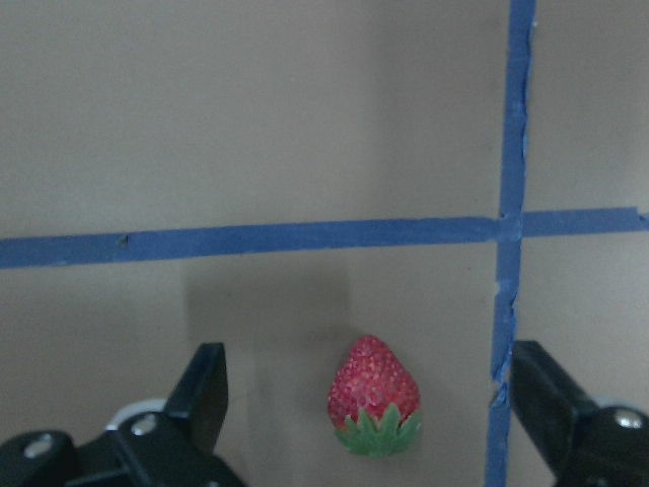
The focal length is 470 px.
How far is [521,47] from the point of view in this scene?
16.8 centimetres

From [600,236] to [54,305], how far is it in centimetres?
20.2

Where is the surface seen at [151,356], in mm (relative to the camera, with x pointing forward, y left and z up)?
(166, 63, -40)

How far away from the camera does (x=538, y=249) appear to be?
0.601 feet

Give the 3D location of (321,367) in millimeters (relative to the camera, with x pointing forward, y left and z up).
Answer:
(177, 4, -47)

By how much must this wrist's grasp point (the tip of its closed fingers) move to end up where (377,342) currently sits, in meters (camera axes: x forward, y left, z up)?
(0.011, -0.005, 0.003)

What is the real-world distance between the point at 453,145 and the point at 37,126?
0.138 m

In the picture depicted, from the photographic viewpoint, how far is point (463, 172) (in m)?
0.173

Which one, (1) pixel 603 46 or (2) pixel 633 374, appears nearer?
(1) pixel 603 46

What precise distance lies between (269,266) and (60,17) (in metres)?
0.101

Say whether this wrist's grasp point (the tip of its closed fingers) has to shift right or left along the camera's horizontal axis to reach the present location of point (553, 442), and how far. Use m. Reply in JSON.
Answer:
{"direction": "right", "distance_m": 0.043}

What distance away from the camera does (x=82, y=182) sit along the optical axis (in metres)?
0.153

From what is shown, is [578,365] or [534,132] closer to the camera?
[534,132]

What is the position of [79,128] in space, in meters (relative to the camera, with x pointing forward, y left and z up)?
(0.150, 0.080, 0.036)

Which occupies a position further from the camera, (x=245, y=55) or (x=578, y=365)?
(x=578, y=365)

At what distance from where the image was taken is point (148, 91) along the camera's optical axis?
151mm

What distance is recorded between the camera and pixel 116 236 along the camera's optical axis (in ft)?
0.516

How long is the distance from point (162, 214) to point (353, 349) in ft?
0.267

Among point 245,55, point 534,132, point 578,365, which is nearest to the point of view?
point 245,55

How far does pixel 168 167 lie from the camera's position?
15.6cm

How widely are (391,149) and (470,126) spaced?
0.030m

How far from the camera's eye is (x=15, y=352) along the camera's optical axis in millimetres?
159

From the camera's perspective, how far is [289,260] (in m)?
0.168

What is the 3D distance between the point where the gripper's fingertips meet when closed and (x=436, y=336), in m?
0.037

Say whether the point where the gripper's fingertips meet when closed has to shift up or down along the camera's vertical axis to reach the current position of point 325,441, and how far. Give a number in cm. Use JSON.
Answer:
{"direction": "down", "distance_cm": 3.8}

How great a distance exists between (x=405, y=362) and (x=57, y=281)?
0.414ft

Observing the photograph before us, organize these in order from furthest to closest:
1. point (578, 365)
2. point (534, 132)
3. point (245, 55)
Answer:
point (578, 365), point (534, 132), point (245, 55)
